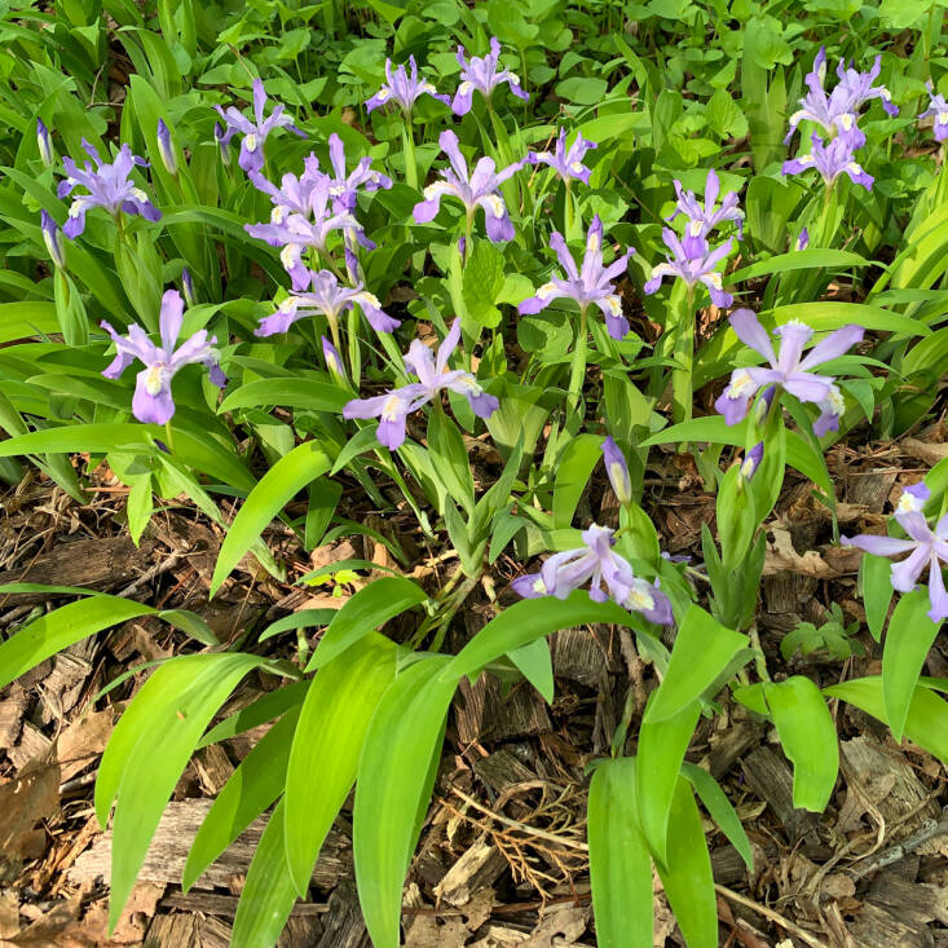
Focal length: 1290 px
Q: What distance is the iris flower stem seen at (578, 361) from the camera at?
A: Approx. 59 cm
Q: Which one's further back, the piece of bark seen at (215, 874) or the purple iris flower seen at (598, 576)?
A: The piece of bark
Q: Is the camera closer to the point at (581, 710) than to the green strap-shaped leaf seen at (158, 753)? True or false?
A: False
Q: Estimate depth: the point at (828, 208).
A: Approx. 67 cm
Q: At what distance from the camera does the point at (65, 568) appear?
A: Approx. 65 cm
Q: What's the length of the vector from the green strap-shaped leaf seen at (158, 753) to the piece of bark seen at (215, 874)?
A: Approx. 7 cm
